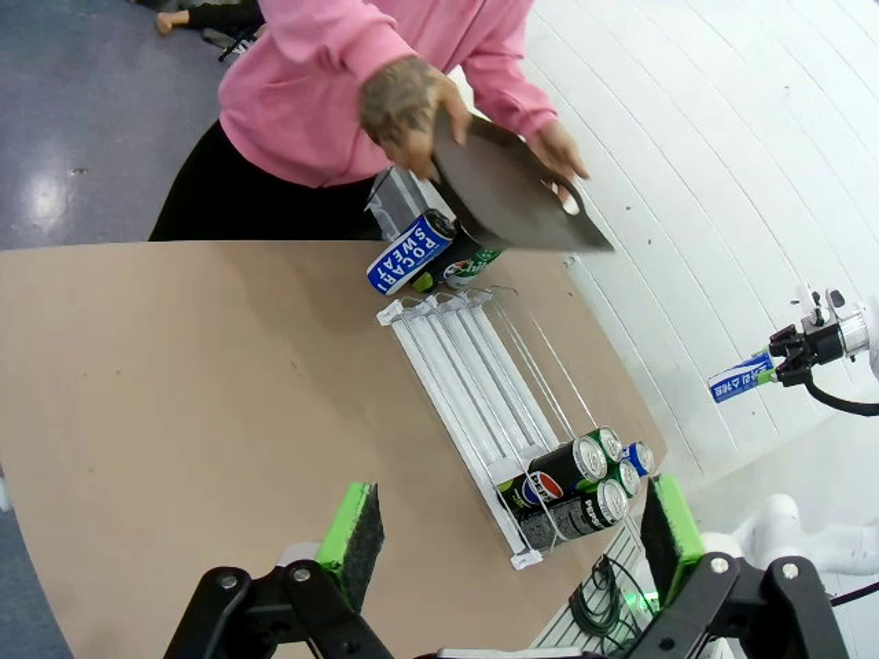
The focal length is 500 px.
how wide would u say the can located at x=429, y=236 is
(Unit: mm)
48 mm

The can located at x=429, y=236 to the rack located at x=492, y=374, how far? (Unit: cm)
24.0 cm

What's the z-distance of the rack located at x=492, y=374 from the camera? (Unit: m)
0.744 m

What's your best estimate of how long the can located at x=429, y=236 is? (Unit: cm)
13.4 cm

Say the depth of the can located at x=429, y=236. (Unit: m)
0.619 m

